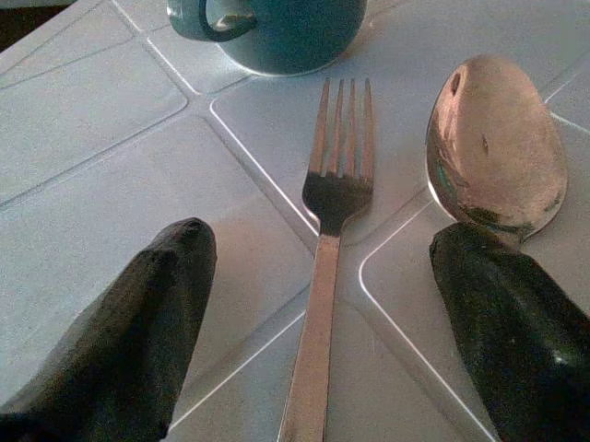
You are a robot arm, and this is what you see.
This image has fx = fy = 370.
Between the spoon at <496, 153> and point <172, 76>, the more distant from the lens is point <172, 76>.
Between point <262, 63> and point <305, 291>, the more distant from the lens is point <262, 63>.
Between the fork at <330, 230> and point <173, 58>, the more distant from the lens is point <173, 58>.
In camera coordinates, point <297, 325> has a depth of 9.7cm.
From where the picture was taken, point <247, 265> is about 10.9cm away.
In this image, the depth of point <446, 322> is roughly 9.5cm.
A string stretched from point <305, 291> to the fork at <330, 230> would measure 2.1cm.
